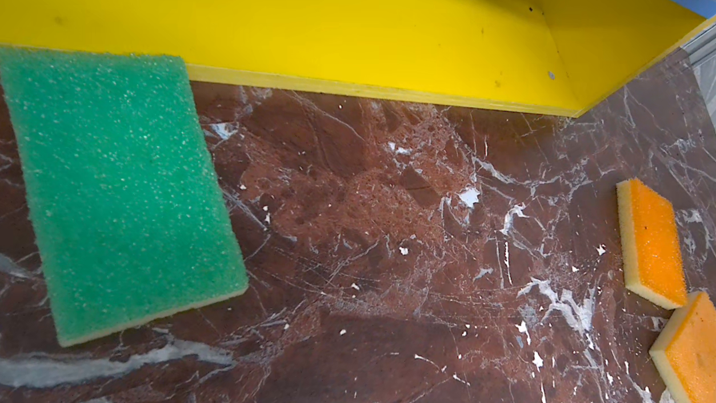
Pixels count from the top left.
**Question:** How far apart are the green sponge at x=139, y=250 and the orange-faced sponge at x=650, y=248 in real space, point to point?
A: 16.1 inches B: 9.2 inches C: 28.2 inches
**Answer:** A

**Question:** In this picture, how far from the camera is the green sponge at x=139, y=250?
A: 22.2 inches B: 6.3 inches C: 41.7 inches D: 11.9 inches
**Answer:** B

**Question:** Tell me the actual length of the green sponge at x=139, y=250.
A: 4.6 inches B: 2.3 inches
**Answer:** A

